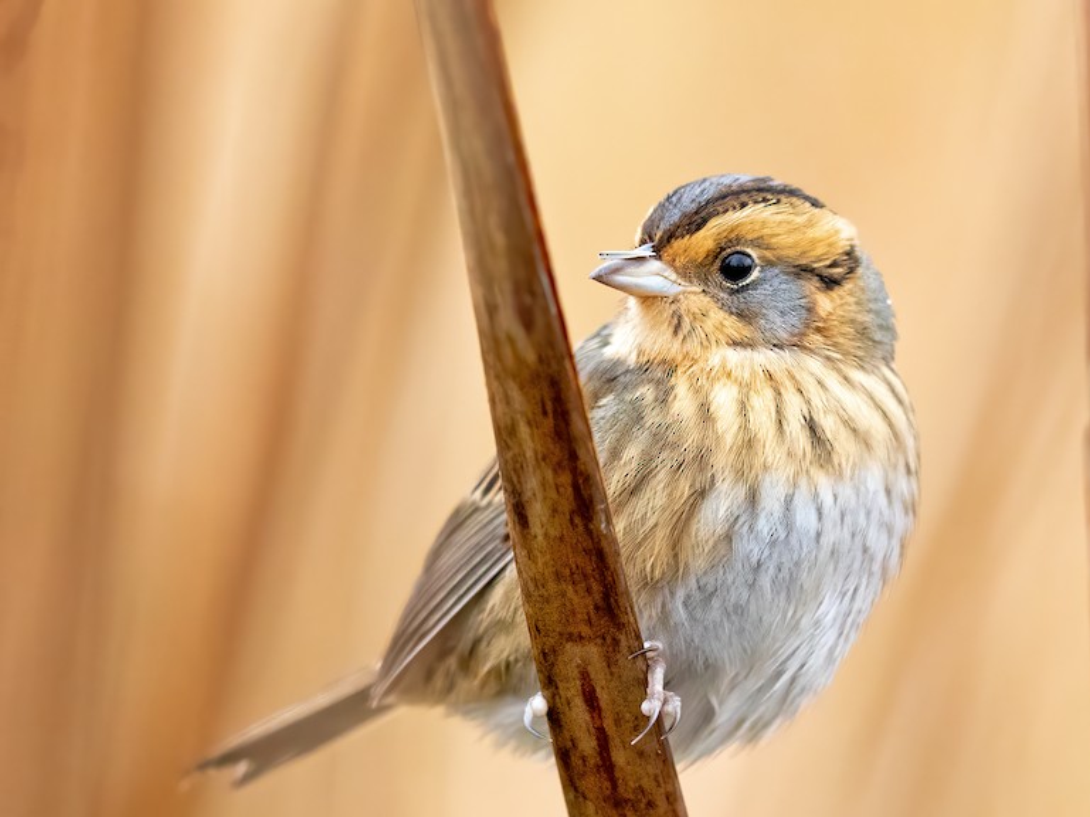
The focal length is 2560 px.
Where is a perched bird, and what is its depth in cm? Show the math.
Location: (688, 487)
Opposite edges: (244, 783), (882, 282)
Apparent size = sqrt((882 - 244)^2 + (783 - 282)^2) = 811 px
Actual size: about 9.3 cm
Distance = focal length * actual size / apparent size = 2560 * 9.3 / 811 = 29.4 cm
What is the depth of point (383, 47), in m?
0.252
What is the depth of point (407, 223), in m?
0.254
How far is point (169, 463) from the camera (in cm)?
25.7
